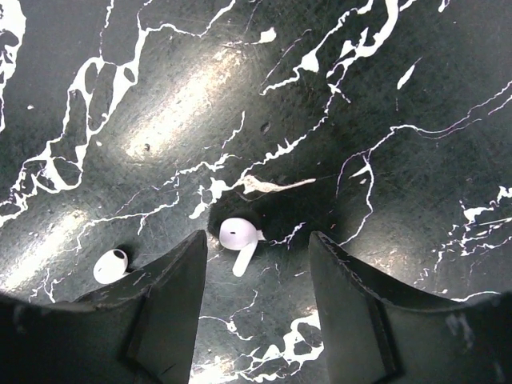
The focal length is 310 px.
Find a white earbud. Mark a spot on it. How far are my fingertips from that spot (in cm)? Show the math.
Where the fingertips would meet: at (255, 236), depth ≈ 14.9 cm
White earbud: at (110, 267), depth ≈ 16.3 cm
Ahead = object depth − fingertip depth = 16.3 − 14.9 = 1.4 cm
Right of the fingertips ≈ -7.6 cm
Down from the fingertips ≈ 1.8 cm
Total distance = √(ahead² + right² + down²) = √(1.4² + (-7.6)² + 1.8²) = 7.9 cm
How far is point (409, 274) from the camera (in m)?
0.150
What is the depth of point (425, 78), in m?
0.126
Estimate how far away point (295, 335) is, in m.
0.169
